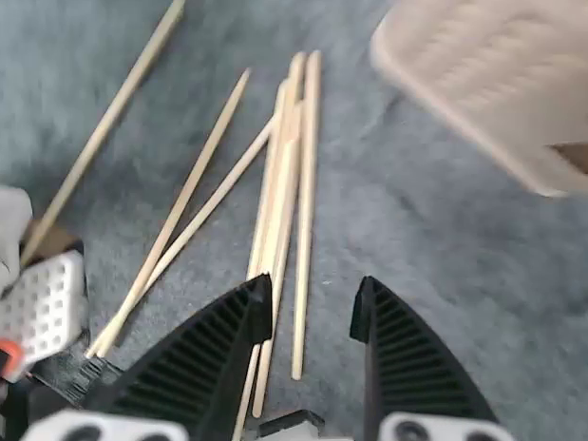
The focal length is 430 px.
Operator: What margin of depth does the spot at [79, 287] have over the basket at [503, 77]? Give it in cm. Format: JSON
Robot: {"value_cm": 9.0}
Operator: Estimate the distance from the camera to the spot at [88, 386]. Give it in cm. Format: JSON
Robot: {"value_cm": 26.7}
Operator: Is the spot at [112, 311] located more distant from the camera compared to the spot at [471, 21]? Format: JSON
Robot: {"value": true}
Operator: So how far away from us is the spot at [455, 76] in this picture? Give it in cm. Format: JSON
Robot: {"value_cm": 19.4}
